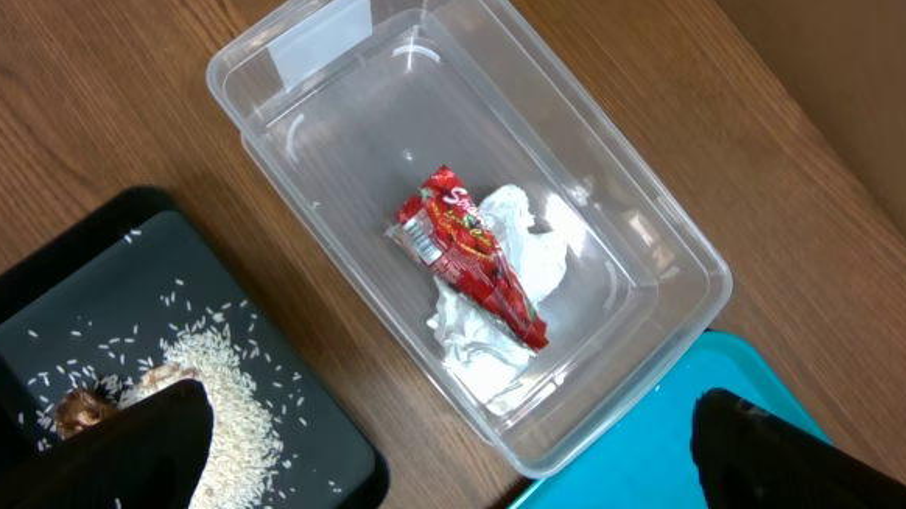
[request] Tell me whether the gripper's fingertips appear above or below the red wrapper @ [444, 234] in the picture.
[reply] below
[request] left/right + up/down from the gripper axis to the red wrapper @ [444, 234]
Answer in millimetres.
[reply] left: 7 mm, down: 78 mm
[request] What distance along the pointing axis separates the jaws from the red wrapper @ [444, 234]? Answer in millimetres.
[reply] about 231 mm
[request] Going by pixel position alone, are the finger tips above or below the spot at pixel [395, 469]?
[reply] above
